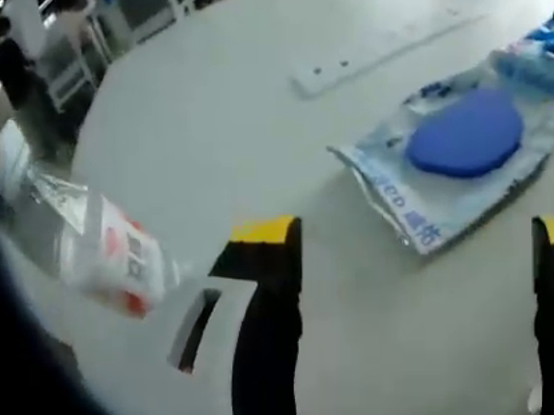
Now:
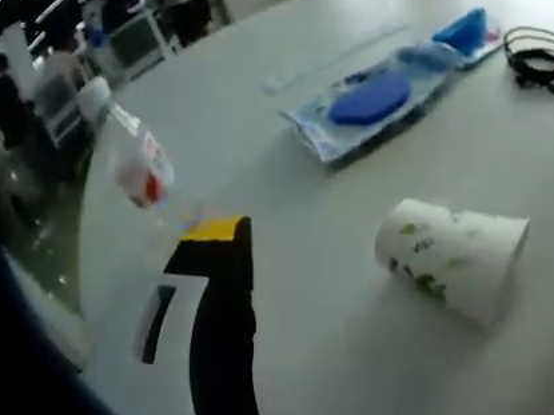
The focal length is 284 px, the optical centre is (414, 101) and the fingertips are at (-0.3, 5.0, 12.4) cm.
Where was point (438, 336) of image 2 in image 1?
out of view
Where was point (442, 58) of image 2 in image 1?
out of view
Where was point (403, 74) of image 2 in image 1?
[507, 95]
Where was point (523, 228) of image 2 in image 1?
out of view
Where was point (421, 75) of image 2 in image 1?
[529, 99]
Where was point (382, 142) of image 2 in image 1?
[498, 212]
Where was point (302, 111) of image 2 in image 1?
[362, 142]
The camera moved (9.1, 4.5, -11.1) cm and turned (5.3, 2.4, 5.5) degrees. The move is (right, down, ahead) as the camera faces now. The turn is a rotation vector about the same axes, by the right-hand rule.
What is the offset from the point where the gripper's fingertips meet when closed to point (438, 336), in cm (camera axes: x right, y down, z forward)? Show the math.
Match in image 1: out of view, so can't triangulate
Depth by eye ≈ 13.3 cm
Right of the camera ≈ 1.5 cm
Down from the camera ≈ 14.9 cm
From the fingertips = (right, down, depth) - fingertips = (1.5, 14.9, 13.3) - (-0.3, 5.0, 12.4) = (1.8, 9.9, 0.9) cm
Would closing now pinch that exact spot? no
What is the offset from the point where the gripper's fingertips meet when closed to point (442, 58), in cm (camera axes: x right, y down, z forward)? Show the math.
Match in image 1: out of view, so can't triangulate
Depth by eye ≈ 36.8 cm
Right of the camera = (x - centre x) × depth / focal length = (442 - 414) × 36.8 / 284 = 3.6 cm
Down from the camera = (y - centre y) × depth / focal length = (58 - 101) × 36.8 / 284 = -5.6 cm
From the fingertips = (right, down, depth) - fingertips = (3.6, -5.6, 36.8) - (-0.3, 5.0, 12.4) = (3.9, -10.6, 24.4) cm
Would closing now pinch that exact spot? no
